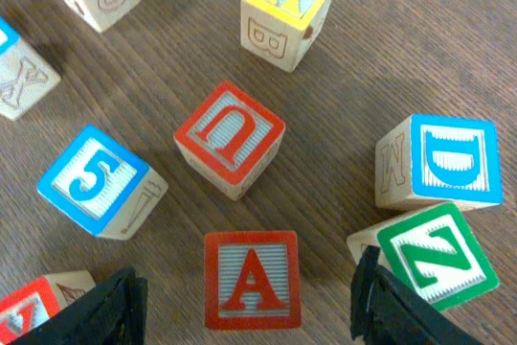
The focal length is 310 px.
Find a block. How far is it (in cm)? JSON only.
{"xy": [102, 186], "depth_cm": 10.7}
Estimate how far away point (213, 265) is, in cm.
9.9
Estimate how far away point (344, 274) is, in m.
0.127
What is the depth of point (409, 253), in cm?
9.6
